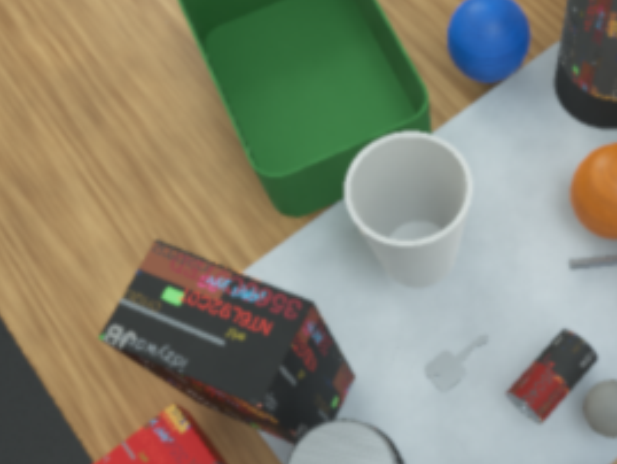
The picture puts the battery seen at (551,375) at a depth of 476 millimeters.
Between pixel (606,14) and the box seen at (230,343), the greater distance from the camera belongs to pixel (606,14).
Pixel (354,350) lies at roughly 547 millimeters from the camera.
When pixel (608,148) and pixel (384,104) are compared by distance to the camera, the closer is pixel (608,148).
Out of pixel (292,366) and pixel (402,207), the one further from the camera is pixel (402,207).
